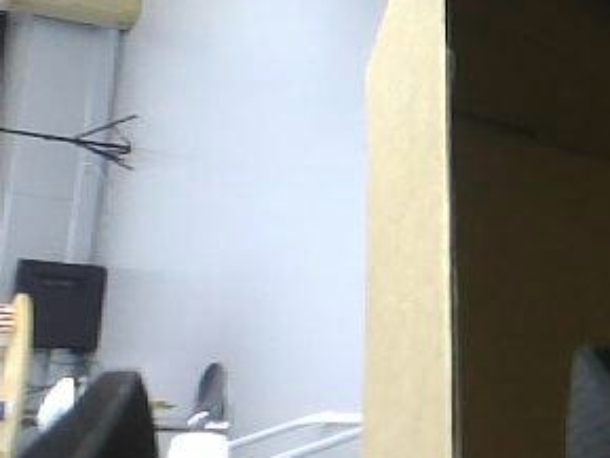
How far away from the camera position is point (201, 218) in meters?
4.50

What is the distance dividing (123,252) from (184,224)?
1057 mm

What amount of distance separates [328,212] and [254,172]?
767 millimetres

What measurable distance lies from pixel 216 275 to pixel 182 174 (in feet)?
2.71

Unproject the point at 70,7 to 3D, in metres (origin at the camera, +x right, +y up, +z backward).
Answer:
(-1.413, 1.343, -6.304)

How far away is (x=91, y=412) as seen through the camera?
0.350 feet

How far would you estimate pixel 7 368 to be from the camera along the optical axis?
12.226 feet

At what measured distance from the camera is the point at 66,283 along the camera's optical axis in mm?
6133

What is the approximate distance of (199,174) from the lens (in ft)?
15.24

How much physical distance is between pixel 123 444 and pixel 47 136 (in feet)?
20.72

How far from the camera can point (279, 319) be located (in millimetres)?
3551

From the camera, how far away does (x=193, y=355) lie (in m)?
4.32

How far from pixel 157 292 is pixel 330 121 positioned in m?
1.81

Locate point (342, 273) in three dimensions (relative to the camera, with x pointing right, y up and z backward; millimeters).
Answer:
(116, -134, -3168)

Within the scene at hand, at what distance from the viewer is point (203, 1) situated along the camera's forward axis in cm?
505.7

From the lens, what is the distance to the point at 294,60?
385.6 cm

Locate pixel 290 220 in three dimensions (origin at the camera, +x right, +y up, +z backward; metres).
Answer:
(-0.051, 0.030, -3.622)

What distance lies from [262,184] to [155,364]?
1276 millimetres
